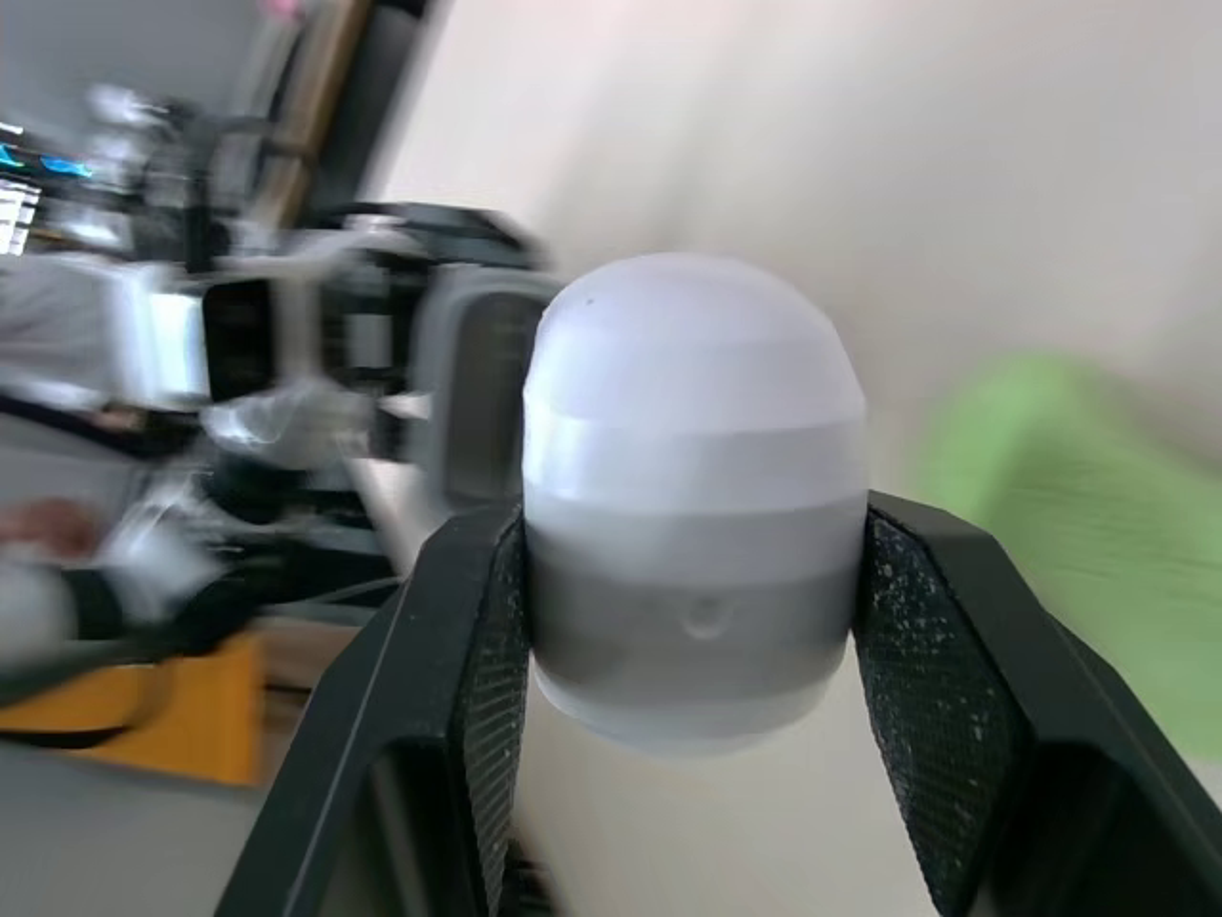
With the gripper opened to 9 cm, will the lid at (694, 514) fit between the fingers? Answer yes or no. Yes
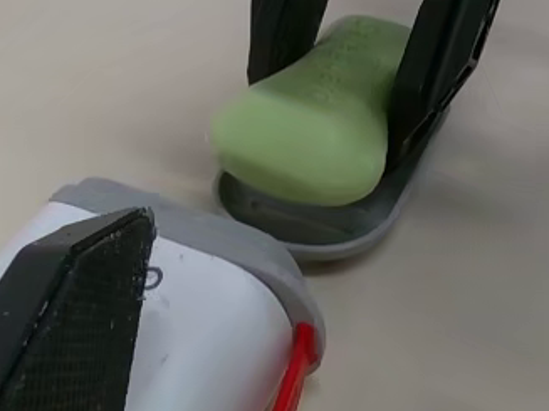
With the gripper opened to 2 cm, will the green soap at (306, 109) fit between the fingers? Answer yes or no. No
